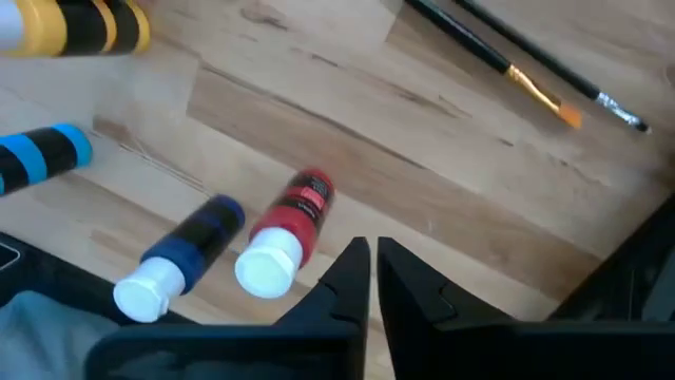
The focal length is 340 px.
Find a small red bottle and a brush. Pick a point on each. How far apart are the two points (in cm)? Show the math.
Small red bottle: at (285, 232), depth ≈ 16.6 cm
Brush: at (488, 56), depth ≈ 19.0 cm
Gap across the image ≈ 14.7 cm
Depth gap = 19.0 - 16.6 = 2.4 cm
Straight-line distance = √(gap across the image² + depth gap²) = √(14.7² + 2.4²) = 14.9 cm
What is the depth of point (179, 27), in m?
0.21
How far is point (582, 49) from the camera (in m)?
0.19
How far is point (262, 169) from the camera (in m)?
0.24
